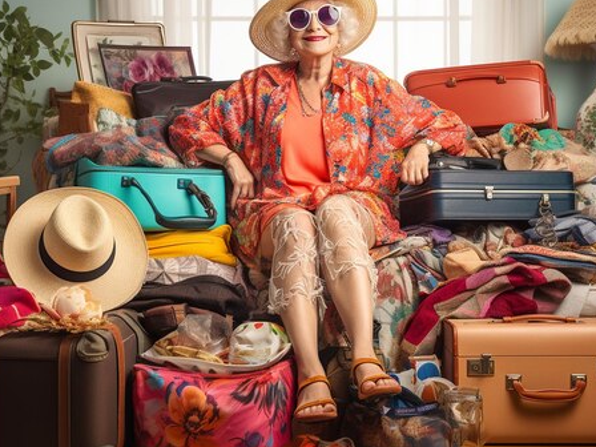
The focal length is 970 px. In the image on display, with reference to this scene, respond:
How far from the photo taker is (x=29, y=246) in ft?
8.60

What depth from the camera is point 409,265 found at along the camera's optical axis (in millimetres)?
2898

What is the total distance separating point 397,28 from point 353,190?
1835 millimetres

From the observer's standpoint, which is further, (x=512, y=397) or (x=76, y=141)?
(x=76, y=141)

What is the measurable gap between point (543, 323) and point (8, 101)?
313cm

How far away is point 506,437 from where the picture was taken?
255 centimetres

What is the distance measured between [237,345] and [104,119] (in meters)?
1.19

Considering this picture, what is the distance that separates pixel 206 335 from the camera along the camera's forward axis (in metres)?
2.63

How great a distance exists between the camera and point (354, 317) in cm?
254

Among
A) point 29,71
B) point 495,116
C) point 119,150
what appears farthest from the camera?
point 29,71

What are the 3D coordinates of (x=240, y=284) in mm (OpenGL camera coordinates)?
(-175, -184, -2950)

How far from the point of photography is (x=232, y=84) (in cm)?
347

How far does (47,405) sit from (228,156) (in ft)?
3.60

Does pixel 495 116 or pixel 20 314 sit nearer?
pixel 20 314

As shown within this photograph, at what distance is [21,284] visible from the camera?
256 centimetres

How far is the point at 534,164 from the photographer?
3.21 metres

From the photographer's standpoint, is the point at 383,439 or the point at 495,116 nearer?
the point at 383,439

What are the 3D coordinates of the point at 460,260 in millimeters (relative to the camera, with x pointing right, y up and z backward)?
(474, -106, -2814)

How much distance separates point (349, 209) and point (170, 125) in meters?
0.80

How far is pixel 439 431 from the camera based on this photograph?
2.37 m

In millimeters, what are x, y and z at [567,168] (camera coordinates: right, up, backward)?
(904, 185, -3232)

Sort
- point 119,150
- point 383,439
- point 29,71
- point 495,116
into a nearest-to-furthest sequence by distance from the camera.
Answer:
point 383,439 → point 119,150 → point 495,116 → point 29,71

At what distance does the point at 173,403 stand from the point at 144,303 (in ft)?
1.36
